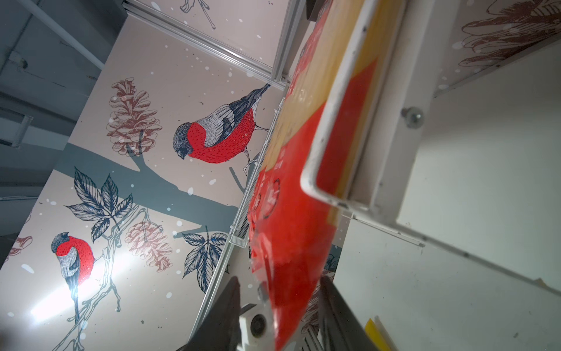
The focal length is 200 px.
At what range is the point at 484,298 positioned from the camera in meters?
0.287

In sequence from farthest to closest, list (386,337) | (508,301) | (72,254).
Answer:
(72,254) > (386,337) > (508,301)

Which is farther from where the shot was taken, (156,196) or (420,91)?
(156,196)

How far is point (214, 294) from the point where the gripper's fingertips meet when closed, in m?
0.648

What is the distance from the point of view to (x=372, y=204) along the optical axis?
2.75 inches

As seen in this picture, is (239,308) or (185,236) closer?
(239,308)

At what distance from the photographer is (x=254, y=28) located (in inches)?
23.04

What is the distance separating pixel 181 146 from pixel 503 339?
802 mm

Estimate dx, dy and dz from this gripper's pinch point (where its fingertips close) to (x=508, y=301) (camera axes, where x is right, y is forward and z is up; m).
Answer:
(0.308, 0.169, -0.111)

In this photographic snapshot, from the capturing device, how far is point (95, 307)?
1.936 ft

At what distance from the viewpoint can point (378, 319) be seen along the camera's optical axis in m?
0.436

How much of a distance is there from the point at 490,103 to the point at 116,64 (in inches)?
36.12

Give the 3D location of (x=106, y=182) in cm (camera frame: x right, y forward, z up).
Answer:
(-54.7, 62.2, -2.8)

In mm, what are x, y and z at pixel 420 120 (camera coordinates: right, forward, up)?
(53, 74, 18)

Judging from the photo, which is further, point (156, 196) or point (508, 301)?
point (156, 196)

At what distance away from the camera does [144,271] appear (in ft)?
2.040

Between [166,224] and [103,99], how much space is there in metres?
0.428

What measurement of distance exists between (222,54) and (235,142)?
29.3cm

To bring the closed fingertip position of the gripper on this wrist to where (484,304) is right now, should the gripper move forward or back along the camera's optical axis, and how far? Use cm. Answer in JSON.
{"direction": "forward", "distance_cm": 19.1}

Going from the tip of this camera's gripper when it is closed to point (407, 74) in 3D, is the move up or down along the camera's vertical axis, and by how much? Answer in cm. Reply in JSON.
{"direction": "up", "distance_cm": 8.5}

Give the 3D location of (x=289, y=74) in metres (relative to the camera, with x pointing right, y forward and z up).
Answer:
(0.035, 0.701, 0.327)

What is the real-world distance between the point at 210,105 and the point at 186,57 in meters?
0.177

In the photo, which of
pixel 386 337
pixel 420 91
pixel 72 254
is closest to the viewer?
pixel 420 91

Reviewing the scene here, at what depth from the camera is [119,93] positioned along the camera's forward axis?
644 mm

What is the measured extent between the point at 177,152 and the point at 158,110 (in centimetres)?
14.6

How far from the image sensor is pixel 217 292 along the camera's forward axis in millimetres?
636

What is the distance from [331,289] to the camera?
8.2 centimetres
